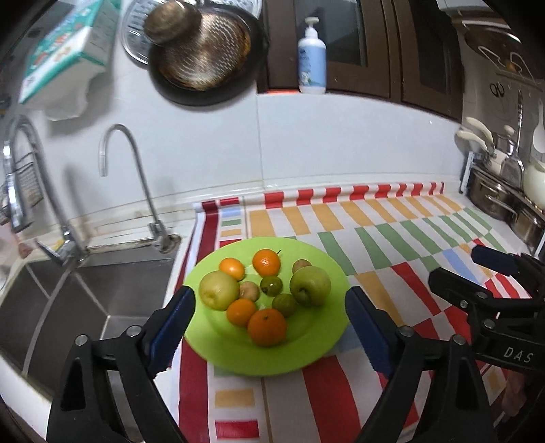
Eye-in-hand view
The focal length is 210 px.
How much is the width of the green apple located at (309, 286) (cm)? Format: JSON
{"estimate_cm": 4.8}

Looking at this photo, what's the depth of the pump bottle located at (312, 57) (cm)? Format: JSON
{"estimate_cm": 31.0}

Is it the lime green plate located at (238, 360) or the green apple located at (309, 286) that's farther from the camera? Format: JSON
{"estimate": "green apple"}

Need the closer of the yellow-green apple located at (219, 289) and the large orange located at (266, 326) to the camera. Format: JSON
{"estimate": "large orange"}

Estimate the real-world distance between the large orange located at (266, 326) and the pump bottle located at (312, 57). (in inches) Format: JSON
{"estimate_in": 18.5}

